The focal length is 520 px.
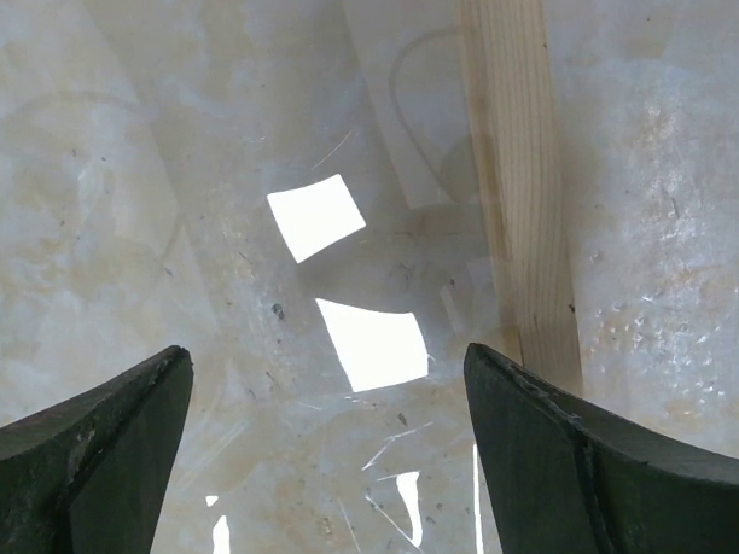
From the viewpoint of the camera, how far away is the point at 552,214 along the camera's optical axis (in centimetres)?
14.7

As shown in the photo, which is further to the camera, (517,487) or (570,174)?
(570,174)

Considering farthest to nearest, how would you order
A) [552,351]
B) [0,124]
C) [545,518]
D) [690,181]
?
1. [0,124]
2. [552,351]
3. [690,181]
4. [545,518]

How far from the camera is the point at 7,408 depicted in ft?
0.77

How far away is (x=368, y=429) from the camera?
18.5 cm

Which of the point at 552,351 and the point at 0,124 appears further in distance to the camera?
the point at 0,124

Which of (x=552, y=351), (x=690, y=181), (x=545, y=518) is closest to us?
(x=545, y=518)

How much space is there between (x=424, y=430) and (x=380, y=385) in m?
0.02

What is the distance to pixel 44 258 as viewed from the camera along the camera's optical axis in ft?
0.66

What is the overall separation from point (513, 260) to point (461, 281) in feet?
0.05

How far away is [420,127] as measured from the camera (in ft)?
0.49

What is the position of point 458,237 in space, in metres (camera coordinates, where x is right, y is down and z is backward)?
(0.026, -0.012, -0.156)

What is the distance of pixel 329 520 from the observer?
8.00 inches

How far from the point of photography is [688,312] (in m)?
0.15

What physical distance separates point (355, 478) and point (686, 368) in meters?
0.12

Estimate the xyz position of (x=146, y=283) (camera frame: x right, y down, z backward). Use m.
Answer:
(-0.083, 0.002, -0.191)

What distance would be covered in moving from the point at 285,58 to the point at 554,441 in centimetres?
12.5

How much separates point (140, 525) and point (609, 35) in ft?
0.52

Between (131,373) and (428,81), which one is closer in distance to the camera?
(131,373)

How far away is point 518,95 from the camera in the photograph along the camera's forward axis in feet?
0.46

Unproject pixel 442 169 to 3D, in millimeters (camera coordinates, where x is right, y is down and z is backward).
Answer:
(21, -31, -151)

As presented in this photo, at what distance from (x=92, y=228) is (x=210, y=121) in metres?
0.07

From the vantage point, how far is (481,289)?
6.25 inches
